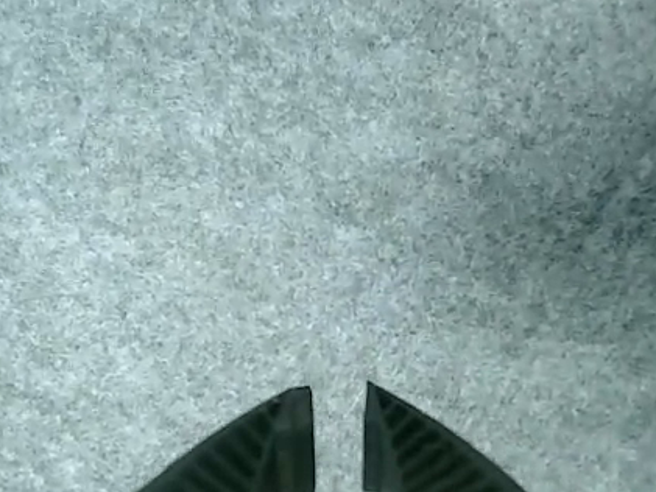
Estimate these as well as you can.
How far into the scene is the surface at (x=248, y=140), counting from the camera, in centimeters?
Answer:
20.4
How far into the scene is the surface at (x=605, y=463), counting from the camera, in centimeters?
Answer:
20.6
How far into the scene is the surface at (x=324, y=105), counting from the camera, in centimeters?
Answer:
20.0
How far into the scene is the surface at (x=550, y=21), counting from the camera, in centimeters?
Answer:
19.1
How far into the scene is the surface at (x=250, y=98), counting from the camera, in centimeters?
Answer:
20.2
How far into the scene is the surface at (x=466, y=151), counting from the camera, in centimeters?
Answer:
19.9
